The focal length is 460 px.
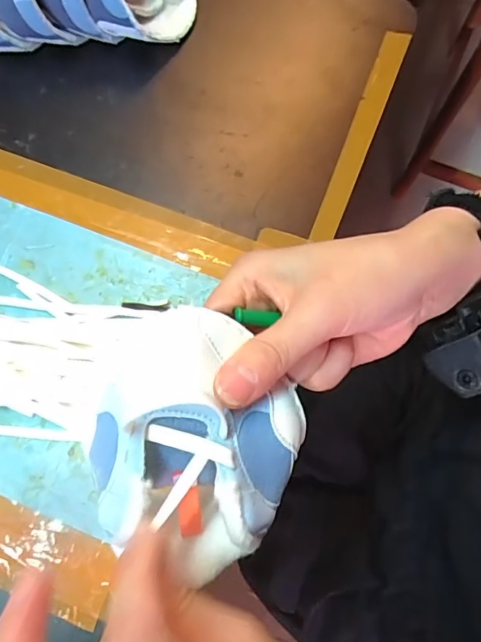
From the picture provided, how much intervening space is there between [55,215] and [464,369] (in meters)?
0.32

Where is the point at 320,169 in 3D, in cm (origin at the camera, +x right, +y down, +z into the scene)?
(6.9, -13.2, 41.0)

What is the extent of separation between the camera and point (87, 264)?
1.194 feet

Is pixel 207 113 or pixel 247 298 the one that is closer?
pixel 247 298

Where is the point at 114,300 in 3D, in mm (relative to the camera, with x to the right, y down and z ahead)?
(-98, -16, 355)

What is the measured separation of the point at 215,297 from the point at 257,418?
0.06 meters

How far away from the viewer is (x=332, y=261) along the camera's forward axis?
20.3cm

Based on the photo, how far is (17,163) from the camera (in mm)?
391

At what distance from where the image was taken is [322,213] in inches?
16.84

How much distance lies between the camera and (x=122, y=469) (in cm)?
17.5

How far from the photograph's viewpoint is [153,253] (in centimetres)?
36.7

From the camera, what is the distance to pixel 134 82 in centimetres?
42.0

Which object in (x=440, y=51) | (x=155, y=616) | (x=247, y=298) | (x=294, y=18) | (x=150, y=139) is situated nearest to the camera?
(x=155, y=616)

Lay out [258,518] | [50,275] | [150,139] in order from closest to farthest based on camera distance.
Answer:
[258,518]
[50,275]
[150,139]

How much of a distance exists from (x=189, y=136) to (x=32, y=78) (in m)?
0.16

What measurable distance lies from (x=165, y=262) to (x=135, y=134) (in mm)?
129

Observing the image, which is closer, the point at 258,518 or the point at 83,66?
the point at 258,518

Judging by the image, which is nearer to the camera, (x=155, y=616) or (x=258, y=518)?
(x=155, y=616)

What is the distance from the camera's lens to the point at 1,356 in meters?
0.33

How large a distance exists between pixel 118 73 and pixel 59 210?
14.5 cm

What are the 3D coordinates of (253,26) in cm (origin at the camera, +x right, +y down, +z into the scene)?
(1.1, -27.6, 43.8)

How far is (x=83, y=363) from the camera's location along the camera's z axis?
32.8cm

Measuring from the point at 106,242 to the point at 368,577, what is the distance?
0.39 metres
